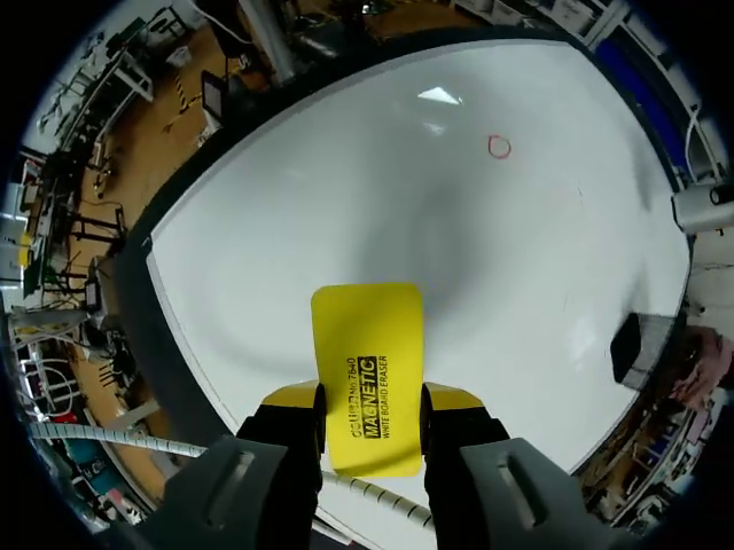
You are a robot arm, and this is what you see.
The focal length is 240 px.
point (178, 329) distance to camera: 191 millimetres
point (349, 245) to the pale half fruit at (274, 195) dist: not in frame
eraser (x, y): (367, 376)
